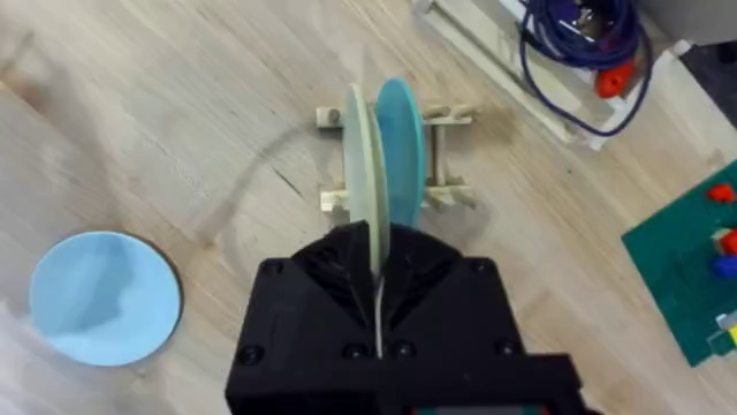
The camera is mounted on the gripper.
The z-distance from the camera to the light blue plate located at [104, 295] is 34.5 cm.
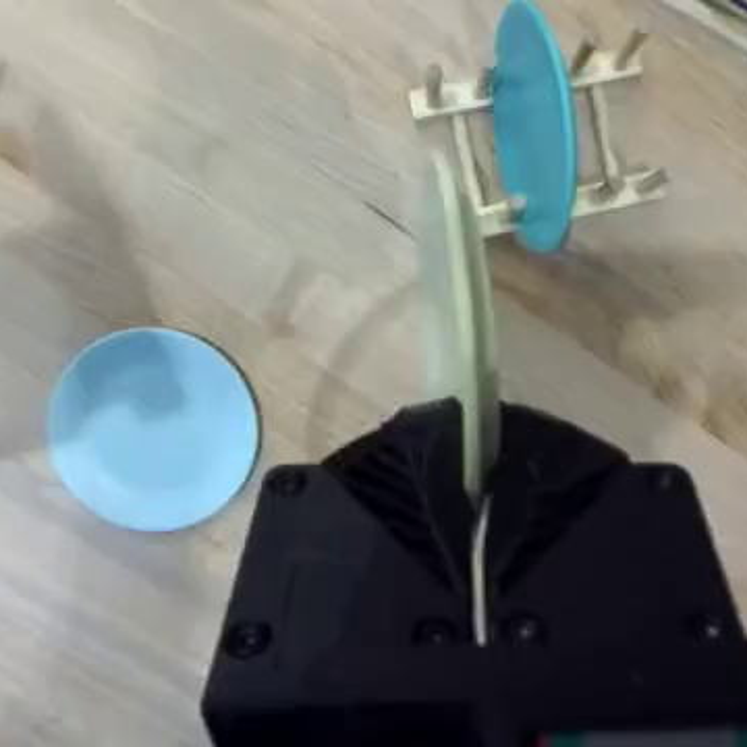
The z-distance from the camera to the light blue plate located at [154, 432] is 42.4 cm.
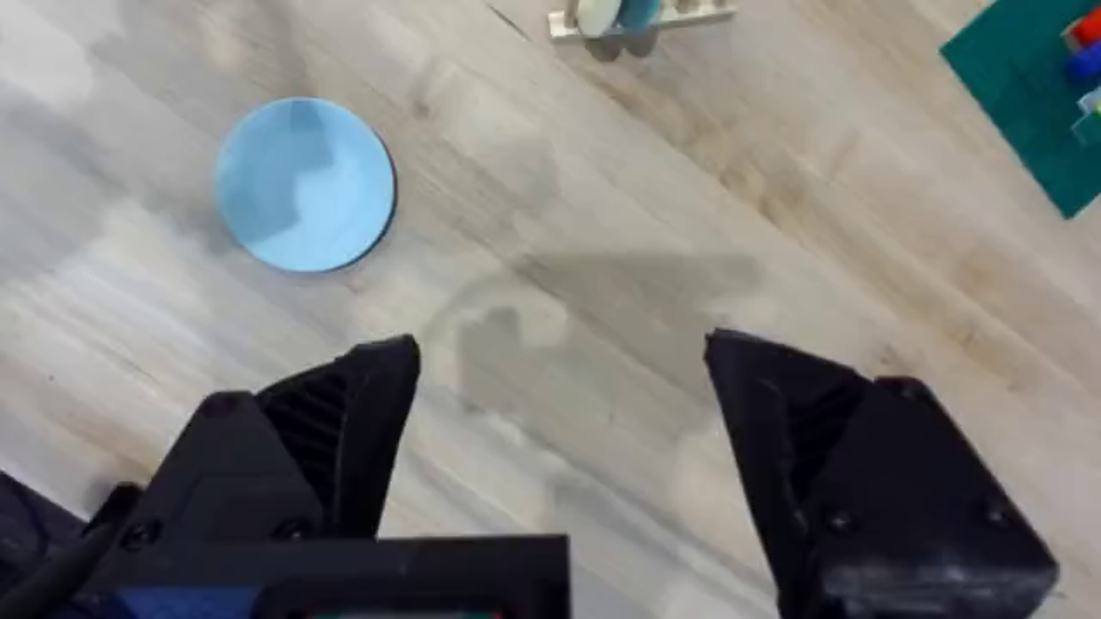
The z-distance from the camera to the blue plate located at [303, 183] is 42.0 cm.
